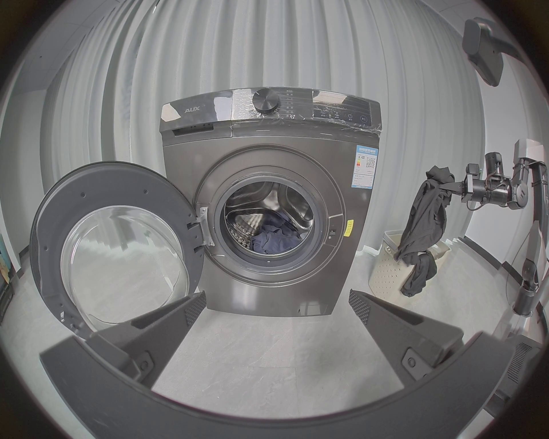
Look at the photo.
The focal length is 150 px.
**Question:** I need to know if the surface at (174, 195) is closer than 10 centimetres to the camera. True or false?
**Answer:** false

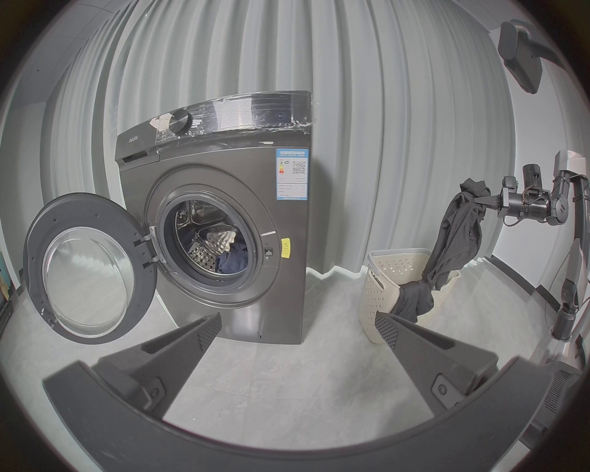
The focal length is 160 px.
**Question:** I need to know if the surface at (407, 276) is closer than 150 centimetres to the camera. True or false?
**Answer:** true

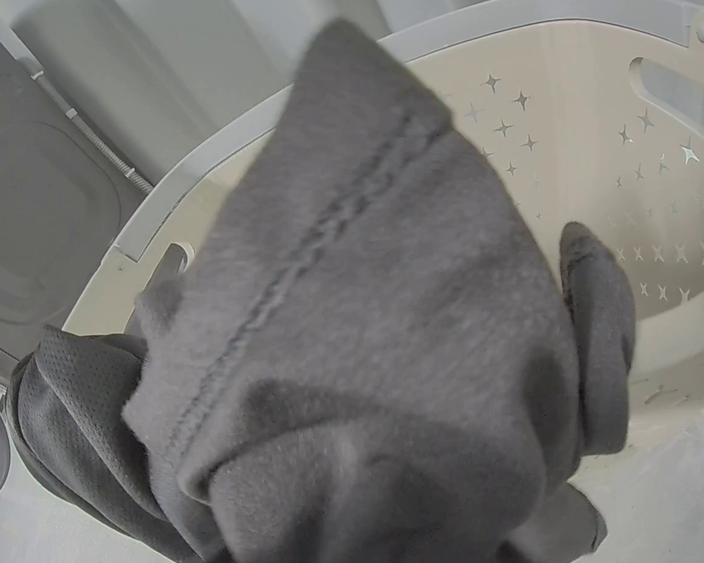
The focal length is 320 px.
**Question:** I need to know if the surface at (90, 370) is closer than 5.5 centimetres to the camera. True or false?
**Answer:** false

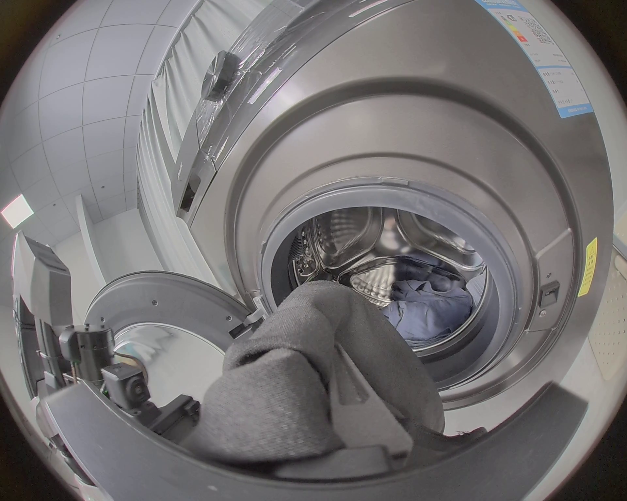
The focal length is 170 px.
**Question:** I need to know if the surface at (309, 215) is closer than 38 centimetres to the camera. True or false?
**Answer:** true

